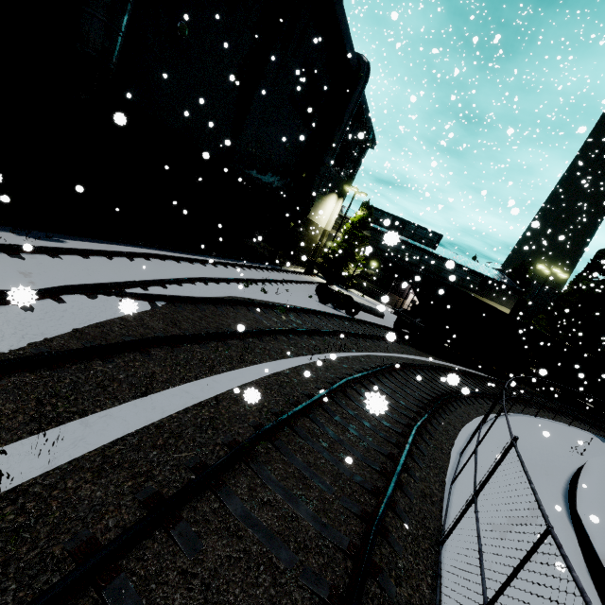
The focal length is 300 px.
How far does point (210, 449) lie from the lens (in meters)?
4.38

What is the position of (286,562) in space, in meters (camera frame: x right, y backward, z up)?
(-0.17, -3.39, -2.92)

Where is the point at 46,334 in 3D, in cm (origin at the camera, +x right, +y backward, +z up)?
(-433, -512, -54)

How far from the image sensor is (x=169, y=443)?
4.23 m

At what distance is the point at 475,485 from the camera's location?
4801 millimetres

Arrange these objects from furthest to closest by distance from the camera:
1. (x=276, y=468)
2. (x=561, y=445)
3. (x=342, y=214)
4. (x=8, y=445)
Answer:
(x=342, y=214) → (x=561, y=445) → (x=276, y=468) → (x=8, y=445)

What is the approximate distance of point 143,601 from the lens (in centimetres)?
257

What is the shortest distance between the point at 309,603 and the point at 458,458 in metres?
6.09

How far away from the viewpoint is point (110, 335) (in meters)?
5.93

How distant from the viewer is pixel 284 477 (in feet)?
14.8

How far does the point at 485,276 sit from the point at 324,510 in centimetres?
3469

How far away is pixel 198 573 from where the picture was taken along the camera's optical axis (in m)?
2.94

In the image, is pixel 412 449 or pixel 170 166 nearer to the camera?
pixel 412 449

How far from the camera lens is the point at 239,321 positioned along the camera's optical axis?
31.9ft

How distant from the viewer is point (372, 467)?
5.64 m

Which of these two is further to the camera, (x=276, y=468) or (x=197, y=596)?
(x=276, y=468)

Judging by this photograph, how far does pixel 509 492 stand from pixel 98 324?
33.1 feet

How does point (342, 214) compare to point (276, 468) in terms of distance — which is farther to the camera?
point (342, 214)

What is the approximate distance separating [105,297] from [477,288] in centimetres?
3509

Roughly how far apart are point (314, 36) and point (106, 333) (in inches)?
802

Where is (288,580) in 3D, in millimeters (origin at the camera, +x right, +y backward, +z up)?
(-146, -3227, -2969)

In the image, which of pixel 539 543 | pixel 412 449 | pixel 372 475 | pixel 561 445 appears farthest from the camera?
pixel 561 445

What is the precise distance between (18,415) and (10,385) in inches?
20.1
